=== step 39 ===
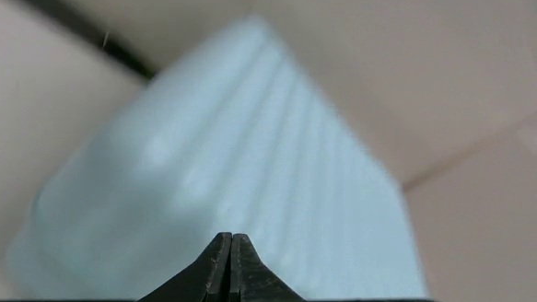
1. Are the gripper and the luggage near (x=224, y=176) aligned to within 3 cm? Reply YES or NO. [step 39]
NO
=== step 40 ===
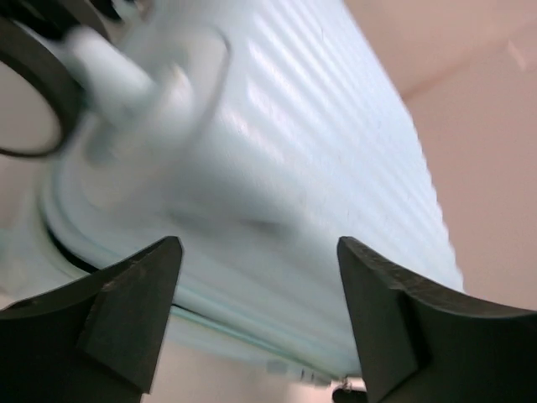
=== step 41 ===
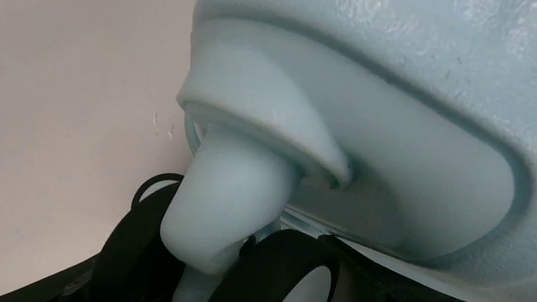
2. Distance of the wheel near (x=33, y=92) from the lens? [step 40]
Maybe 10.8 cm.
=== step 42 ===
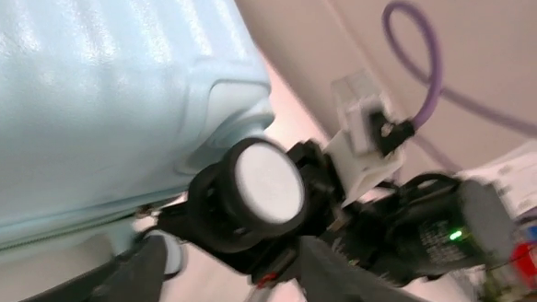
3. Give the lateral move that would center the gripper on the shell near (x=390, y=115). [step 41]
Roughly 3.5 cm to the right.
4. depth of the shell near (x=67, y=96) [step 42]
Approximately 13.9 cm.
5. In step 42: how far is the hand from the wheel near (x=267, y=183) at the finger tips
Looks like 5.3 cm.
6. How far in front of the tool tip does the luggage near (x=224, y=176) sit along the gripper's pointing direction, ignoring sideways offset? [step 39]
9.5 cm or so.
